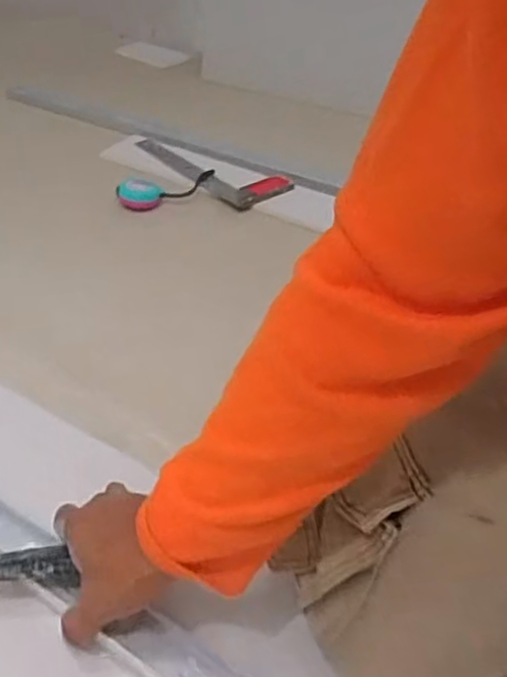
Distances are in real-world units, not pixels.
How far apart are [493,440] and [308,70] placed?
4.514 feet

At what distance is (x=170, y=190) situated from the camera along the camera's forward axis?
1084mm

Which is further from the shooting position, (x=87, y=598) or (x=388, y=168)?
(x=87, y=598)

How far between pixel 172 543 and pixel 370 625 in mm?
137

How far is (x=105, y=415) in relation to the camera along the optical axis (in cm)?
72.4

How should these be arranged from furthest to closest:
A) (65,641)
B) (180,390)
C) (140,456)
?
1. (180,390)
2. (140,456)
3. (65,641)

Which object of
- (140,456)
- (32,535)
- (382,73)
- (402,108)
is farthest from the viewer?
(382,73)

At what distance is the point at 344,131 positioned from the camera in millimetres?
1400

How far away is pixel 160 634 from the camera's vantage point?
0.544 meters

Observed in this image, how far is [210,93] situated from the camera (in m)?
1.504

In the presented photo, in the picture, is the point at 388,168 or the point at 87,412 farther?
the point at 87,412

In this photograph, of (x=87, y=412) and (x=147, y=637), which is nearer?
(x=147, y=637)

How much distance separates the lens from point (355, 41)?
5.535ft

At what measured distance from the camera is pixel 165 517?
1.482 feet

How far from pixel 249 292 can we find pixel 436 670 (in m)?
0.524

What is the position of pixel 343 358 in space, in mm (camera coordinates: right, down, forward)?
(43, 7, 349)

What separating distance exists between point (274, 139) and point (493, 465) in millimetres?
1078

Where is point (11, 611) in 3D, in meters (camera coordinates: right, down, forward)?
(-0.193, 0.209, 0.560)

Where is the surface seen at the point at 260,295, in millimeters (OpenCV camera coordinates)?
(7, -63, 921)

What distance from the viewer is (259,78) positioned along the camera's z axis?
5.155ft

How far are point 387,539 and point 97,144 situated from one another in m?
0.954

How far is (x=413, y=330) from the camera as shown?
0.328 meters

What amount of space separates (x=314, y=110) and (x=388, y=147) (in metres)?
1.252
